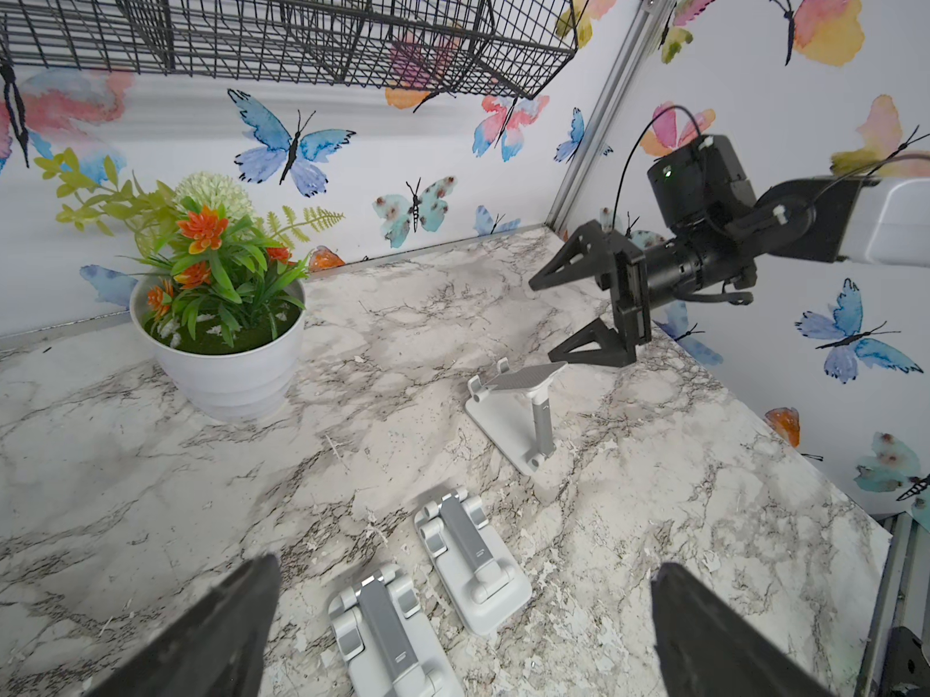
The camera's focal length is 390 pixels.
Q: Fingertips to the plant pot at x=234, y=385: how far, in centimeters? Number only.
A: 29.9
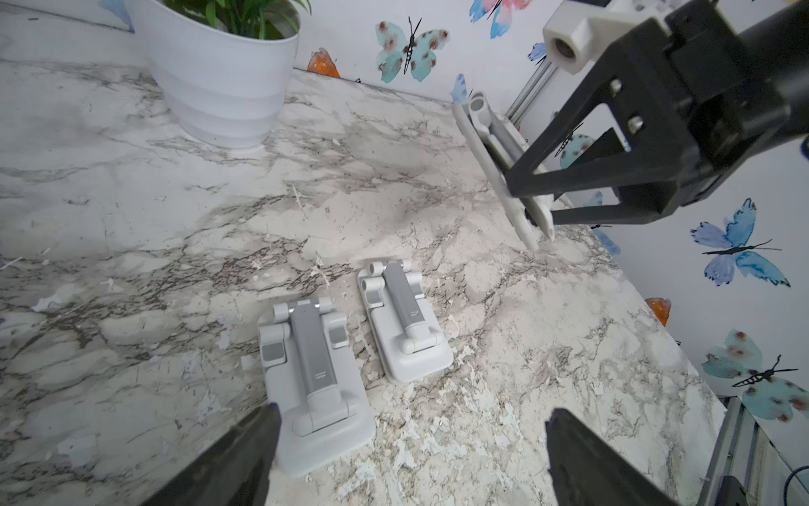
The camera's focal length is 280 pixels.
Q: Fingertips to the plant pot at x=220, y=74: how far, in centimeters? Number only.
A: 27.6
